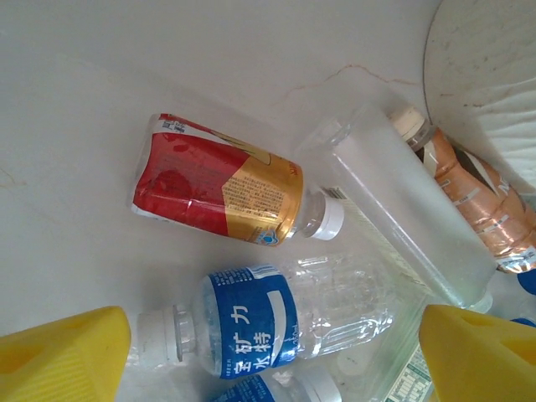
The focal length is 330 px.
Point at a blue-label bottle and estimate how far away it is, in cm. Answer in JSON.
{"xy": [252, 322], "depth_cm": 18.1}
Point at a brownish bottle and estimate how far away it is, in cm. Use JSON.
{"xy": [477, 202], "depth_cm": 24.9}
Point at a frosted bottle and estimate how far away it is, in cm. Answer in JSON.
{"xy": [410, 210], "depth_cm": 22.2}
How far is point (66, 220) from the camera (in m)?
0.202
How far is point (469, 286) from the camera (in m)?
0.241
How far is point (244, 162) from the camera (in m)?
0.181
